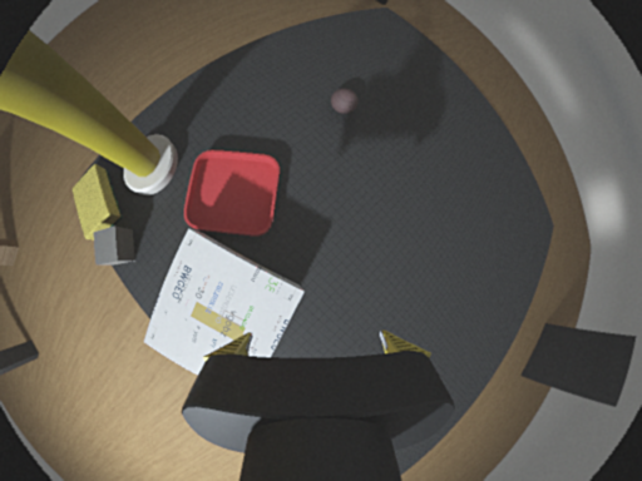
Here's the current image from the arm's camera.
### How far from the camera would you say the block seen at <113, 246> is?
approximately 19.8 centimeters

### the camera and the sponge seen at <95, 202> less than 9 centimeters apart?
nope

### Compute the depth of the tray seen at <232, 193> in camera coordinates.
approximately 27.8 centimeters

